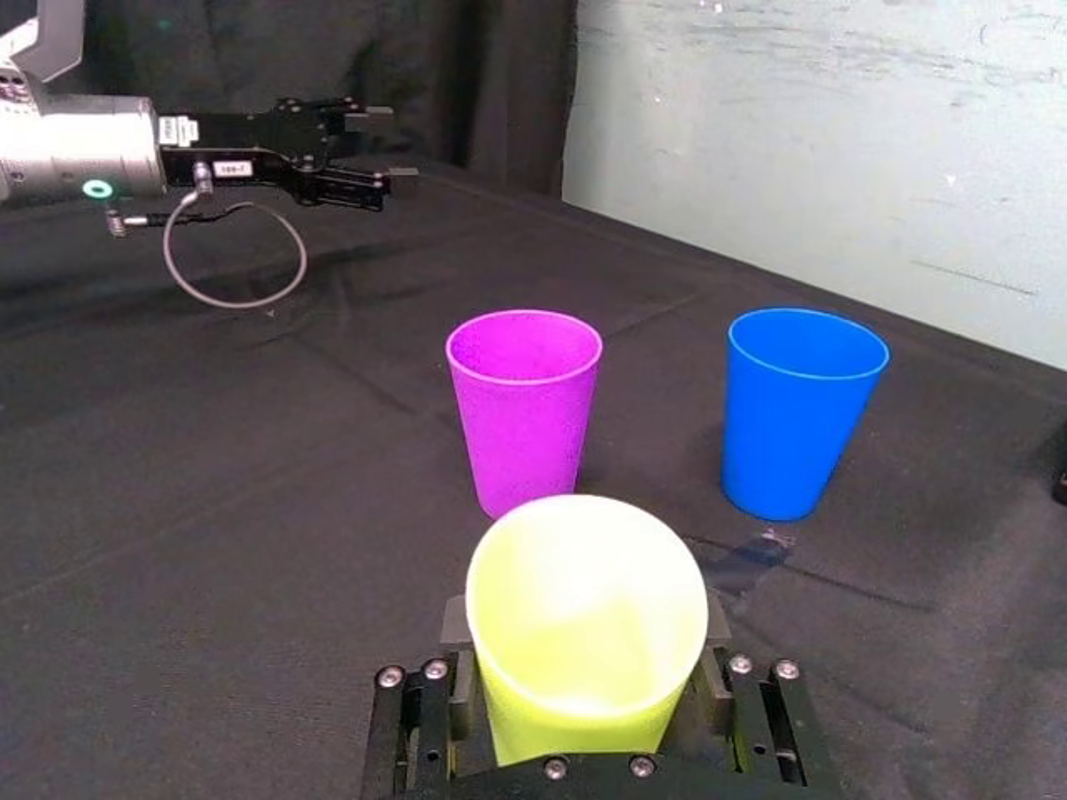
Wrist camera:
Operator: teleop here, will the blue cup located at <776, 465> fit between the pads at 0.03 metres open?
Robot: no
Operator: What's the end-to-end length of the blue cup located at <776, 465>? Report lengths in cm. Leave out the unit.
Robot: 9.4
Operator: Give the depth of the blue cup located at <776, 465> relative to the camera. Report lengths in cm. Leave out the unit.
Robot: 28.0
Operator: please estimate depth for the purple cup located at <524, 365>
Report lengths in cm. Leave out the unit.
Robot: 30.6
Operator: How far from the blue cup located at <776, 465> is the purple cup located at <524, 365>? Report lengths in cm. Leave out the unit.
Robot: 12.0
